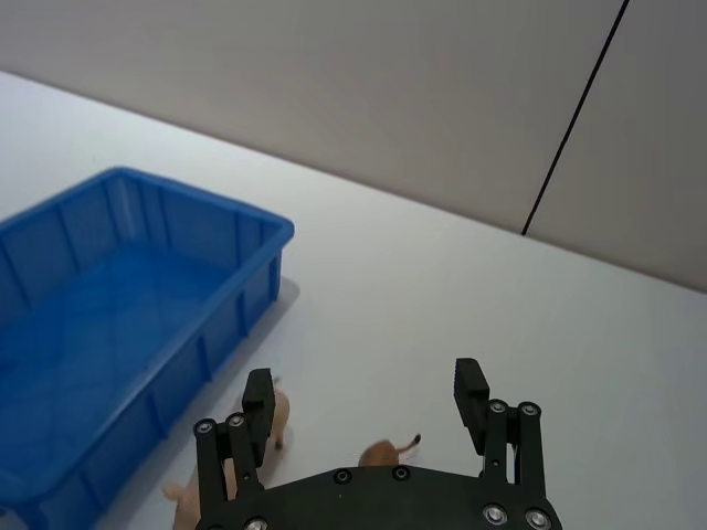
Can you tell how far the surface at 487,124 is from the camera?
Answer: 480 mm.
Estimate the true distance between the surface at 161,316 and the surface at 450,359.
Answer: 235 mm.
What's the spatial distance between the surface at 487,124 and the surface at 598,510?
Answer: 374 mm.
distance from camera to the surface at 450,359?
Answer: 357 mm.
